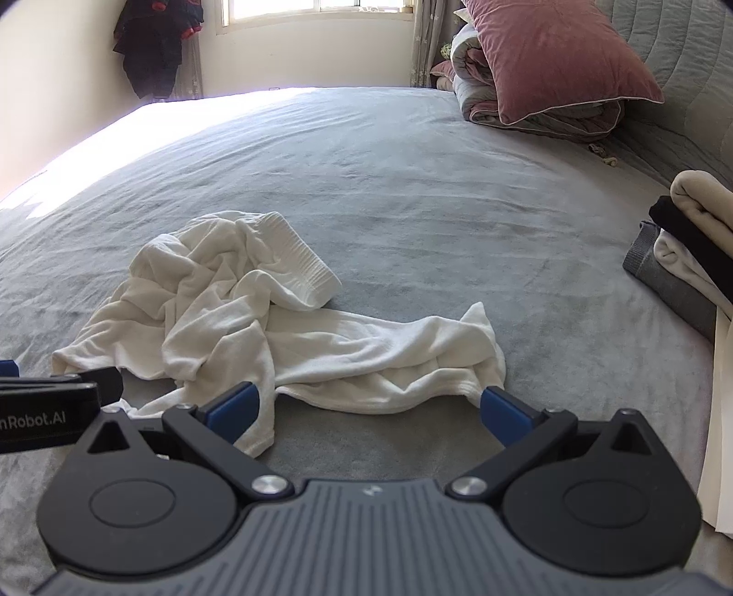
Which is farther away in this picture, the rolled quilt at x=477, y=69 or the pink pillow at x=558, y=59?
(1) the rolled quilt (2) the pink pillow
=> (1) the rolled quilt
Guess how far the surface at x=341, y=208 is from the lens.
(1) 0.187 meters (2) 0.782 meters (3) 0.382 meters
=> (3) 0.382 meters
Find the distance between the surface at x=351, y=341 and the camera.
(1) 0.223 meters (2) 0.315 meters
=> (1) 0.223 meters
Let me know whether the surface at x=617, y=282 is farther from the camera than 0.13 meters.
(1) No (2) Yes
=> (2) Yes
